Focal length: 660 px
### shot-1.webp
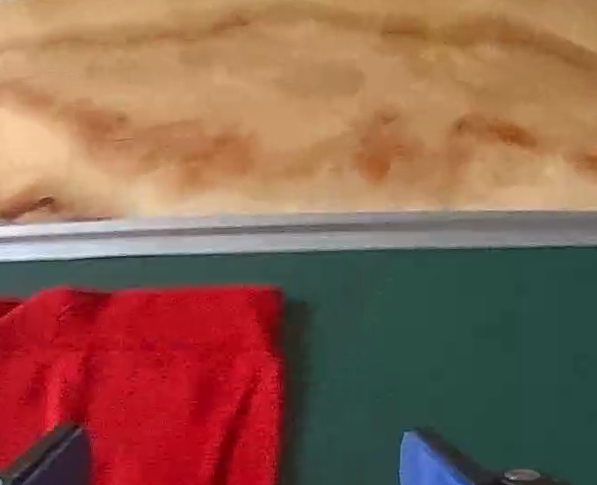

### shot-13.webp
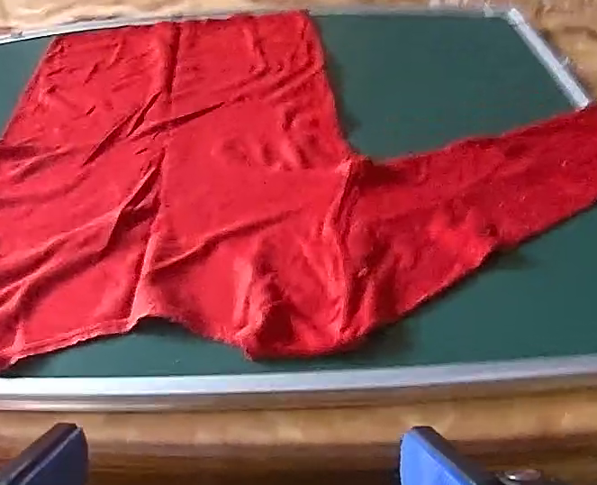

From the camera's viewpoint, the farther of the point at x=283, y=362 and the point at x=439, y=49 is the point at x=439, y=49.
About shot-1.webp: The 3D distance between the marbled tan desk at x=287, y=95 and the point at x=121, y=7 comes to 16.9 cm.
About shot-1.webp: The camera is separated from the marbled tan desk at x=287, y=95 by 37.2 cm.
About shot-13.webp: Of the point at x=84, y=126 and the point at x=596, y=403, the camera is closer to the point at x=596, y=403.
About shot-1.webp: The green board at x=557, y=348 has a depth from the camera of 24.4 cm.
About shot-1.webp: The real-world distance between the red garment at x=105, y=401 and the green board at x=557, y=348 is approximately 17.2 cm.
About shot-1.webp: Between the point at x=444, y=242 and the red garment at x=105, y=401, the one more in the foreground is the red garment at x=105, y=401.
